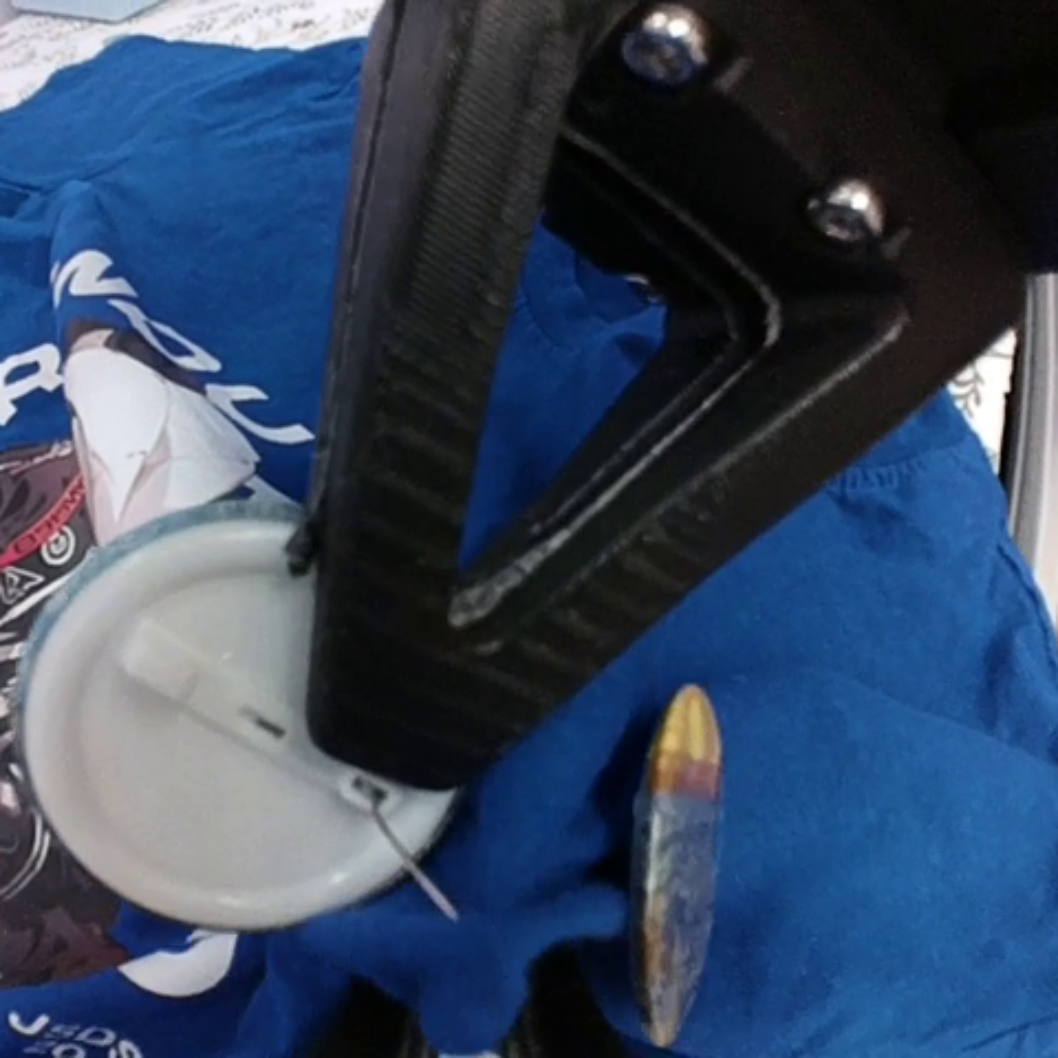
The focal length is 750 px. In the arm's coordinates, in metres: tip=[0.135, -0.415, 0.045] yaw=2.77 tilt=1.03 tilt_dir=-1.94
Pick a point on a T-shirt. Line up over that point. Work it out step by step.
T-shirt: pixel (937, 869)
Going straight down, the gripper lands at: (471, 913)
Offset right in the picture ~ 0.089 m
Offset up in the picture ~ -0.002 m
Picture right, in the arm's axes = (cos(yaw), sin(yaw)) = (cos(2.77), sin(2.77)) = (-0.932, 0.363)
Picture up, in the arm's axes = (-sin(yaw), cos(yaw)) = (-0.363, -0.932)
Move = offset right * picture right + offset up * picture up = 0.089 * (-0.932, 0.363) + (-0.002) * (-0.363, -0.932) = (-0.082, 0.034) m
Goal = tip + move = (0.135, -0.415) + (-0.082, 0.034) = (0.053, -0.381) m
Distance to move = sqrt((-0.082)**2 + 0.034**2) = 0.089 m
Lined up to begin with (within 0.02 m)? 0.089 >= 0.02, so no
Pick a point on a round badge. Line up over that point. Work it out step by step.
Round badge: pixel (177, 772)
Going straight down, the gripper lands at: (471, 913)
Offset right in the picture ~ -0.025 m
Offset up in the picture ~ 0.006 m
Picture right, in the arm's axes = (cos(yaw), sin(yaw)) = (cos(2.77), sin(2.77)) = (-0.932, 0.363)
Picture up, in the arm's axes = (-sin(yaw), cos(yaw)) = (-0.363, -0.932)
Move = offset right * picture right + offset up * picture up = -0.025 * (-0.932, 0.363) + 0.006 * (-0.363, -0.932) = (0.021, -0.015) m
Goal = tip + move = (0.135, -0.415) + (0.021, -0.015) = (0.156, -0.430) m
Distance to move = sqrt(0.021**2 + (-0.015)**2) = 0.026 m
Lined up to begin with (within 0.02 m)? 0.026 >= 0.02, so no
